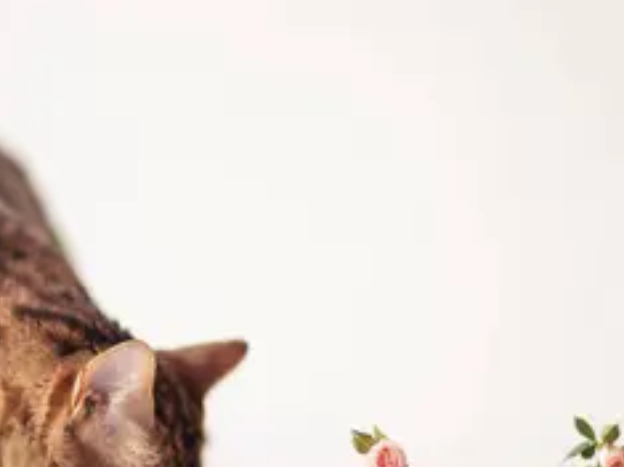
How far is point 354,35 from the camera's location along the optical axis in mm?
2202

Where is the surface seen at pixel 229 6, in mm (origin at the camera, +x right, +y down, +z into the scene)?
(-84, -230, 2221)

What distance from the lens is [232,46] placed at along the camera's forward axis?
2.22 m

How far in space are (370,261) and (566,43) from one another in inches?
11.4

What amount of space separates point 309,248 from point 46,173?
28 cm

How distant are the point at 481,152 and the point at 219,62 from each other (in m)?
0.28

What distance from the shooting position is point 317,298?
219 cm

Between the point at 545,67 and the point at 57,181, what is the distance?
51 centimetres

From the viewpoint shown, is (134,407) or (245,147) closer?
(134,407)

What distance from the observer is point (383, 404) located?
217 cm

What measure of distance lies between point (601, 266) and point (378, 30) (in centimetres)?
32

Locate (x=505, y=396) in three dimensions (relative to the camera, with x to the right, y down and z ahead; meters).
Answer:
(0.19, 0.16, 2.16)

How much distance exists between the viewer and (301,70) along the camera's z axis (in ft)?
7.24

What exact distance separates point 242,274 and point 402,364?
0.61 feet

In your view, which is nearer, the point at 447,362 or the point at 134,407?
the point at 134,407

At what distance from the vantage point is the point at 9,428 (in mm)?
1433

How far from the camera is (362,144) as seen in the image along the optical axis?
219 centimetres

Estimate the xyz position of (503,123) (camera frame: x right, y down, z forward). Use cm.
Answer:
(19, -11, 218)

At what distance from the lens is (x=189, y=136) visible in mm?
2220

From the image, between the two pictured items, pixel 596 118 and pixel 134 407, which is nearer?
pixel 134 407

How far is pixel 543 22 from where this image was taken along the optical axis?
218cm
